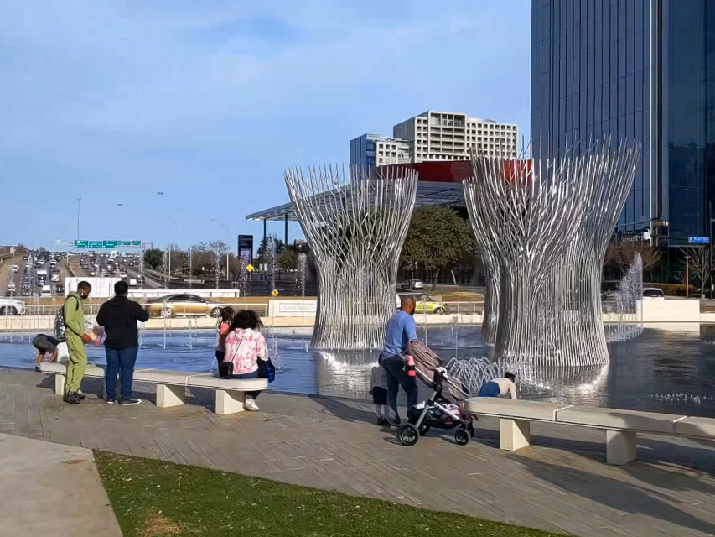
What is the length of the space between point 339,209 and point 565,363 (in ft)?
20.4

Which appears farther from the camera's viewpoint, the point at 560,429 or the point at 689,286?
the point at 689,286

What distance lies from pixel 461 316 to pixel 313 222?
14091 mm

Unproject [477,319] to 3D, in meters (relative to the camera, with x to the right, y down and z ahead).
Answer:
(4.38, 1.86, 31.23)

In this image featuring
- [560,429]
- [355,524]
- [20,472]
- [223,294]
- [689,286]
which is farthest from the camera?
[689,286]

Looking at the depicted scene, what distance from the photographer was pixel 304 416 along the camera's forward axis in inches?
381

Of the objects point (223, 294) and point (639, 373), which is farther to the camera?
point (223, 294)

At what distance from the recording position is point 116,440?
847 centimetres

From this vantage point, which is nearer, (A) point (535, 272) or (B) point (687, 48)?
(A) point (535, 272)

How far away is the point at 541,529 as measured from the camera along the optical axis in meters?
5.36

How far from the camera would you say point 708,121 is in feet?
200

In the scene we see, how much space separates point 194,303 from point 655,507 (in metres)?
34.2

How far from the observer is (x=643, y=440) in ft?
27.3

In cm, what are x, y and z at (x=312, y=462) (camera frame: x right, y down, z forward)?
(-38, 166, 736)

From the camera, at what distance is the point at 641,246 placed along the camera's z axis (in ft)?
197

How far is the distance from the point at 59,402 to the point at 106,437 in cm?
262

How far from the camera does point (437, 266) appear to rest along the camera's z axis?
6361 centimetres

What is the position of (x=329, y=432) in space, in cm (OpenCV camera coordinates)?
(-29, 166, 871)

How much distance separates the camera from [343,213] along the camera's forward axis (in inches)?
715

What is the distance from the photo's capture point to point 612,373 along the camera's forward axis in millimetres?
14408

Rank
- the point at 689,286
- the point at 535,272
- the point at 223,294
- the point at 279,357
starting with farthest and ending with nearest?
the point at 689,286, the point at 223,294, the point at 279,357, the point at 535,272

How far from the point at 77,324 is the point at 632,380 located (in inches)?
333

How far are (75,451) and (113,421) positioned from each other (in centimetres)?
167
